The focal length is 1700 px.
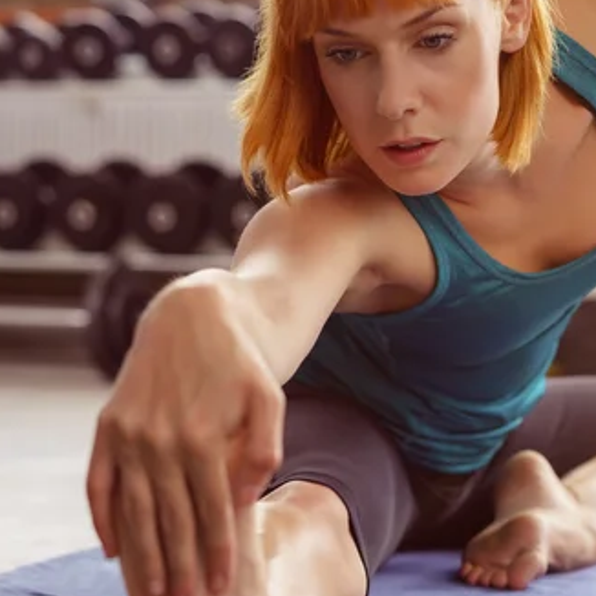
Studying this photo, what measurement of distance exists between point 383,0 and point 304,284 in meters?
0.22

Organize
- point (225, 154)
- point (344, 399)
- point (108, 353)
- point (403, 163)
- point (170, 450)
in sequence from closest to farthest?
point (170, 450)
point (403, 163)
point (344, 399)
point (108, 353)
point (225, 154)

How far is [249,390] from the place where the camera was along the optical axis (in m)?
1.01

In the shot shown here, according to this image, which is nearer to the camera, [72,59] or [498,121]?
[498,121]

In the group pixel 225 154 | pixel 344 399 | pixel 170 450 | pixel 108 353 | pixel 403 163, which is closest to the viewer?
pixel 170 450

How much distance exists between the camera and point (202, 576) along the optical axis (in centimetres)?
105

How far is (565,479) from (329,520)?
0.55 m

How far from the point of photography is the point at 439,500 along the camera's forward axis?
1.86 metres

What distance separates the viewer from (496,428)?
6.05 feet

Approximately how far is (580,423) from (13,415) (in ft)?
5.89

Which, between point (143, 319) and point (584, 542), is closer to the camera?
point (143, 319)

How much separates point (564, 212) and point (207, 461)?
27.6 inches

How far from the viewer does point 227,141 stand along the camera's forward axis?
5259 mm

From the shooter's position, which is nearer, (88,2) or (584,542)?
(584,542)

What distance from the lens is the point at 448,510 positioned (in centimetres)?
189

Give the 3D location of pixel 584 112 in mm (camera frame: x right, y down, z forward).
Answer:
(271, -176, 1612)

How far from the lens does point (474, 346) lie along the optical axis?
1626 mm

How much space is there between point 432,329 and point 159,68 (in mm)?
3244

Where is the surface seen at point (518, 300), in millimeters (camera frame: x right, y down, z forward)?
(204, 3, 1575)

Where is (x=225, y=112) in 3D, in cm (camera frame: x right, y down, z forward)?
(-22, -57, 520)

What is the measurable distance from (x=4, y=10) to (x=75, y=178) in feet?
3.32

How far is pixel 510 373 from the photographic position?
174cm

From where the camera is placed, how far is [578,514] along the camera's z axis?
1.86 m
